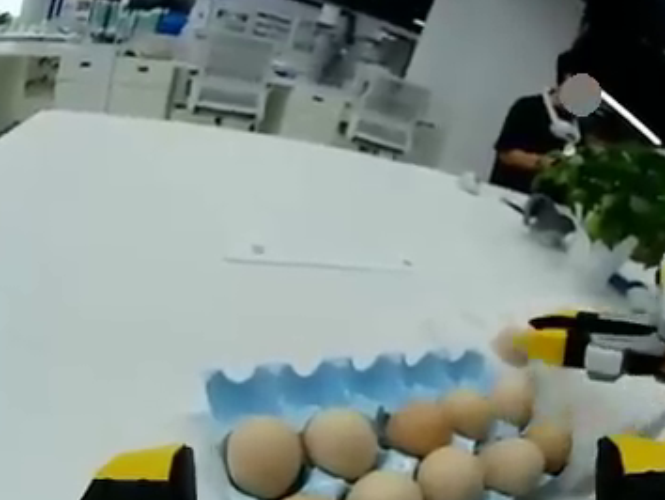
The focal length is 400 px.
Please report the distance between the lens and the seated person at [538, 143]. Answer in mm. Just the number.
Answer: 1372
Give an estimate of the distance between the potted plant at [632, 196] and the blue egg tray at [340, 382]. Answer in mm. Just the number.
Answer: 676
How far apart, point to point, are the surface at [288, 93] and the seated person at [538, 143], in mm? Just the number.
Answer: 1646
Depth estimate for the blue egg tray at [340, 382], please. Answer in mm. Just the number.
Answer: 268
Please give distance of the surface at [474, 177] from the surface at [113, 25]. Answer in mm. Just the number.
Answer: 5272
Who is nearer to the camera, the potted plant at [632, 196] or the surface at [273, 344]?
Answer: surface at [273, 344]
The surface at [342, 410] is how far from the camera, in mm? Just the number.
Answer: 213
